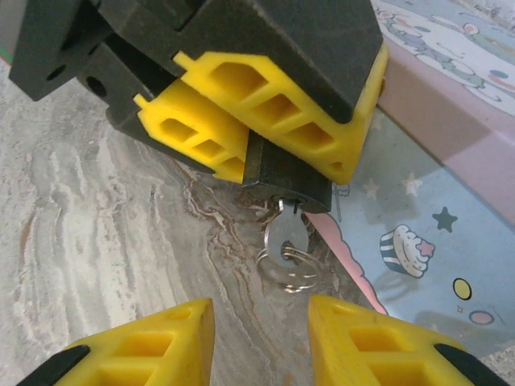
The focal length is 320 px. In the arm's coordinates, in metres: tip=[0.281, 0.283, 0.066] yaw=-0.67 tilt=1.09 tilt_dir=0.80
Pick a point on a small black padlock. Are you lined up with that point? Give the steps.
Small black padlock: at (286, 174)
Where the gripper would land, going straight down: (240, 345)
Error right in the picture ≈ 0.001 m
Error up in the picture ≈ 0.029 m
Picture right, in the arm's axes = (cos(yaw), sin(yaw)) = (cos(-0.67), sin(-0.67)) = (0.784, -0.621)
Picture up, in the arm's axes = (-sin(yaw), cos(yaw)) = (0.621, 0.784)
Move = error right × picture right + error up × picture up = 0.001 × (0.784, -0.621) + 0.029 × (0.621, 0.784) = (0.019, 0.022) m
Goal = tip + move = (0.281, 0.283) + (0.019, 0.022) = (0.300, 0.305) m
Length of the move = √(0.019² + 0.022²) = 0.029 m
Lined up (within 0.02 m)? 0.029 ≥ 0.02, so no
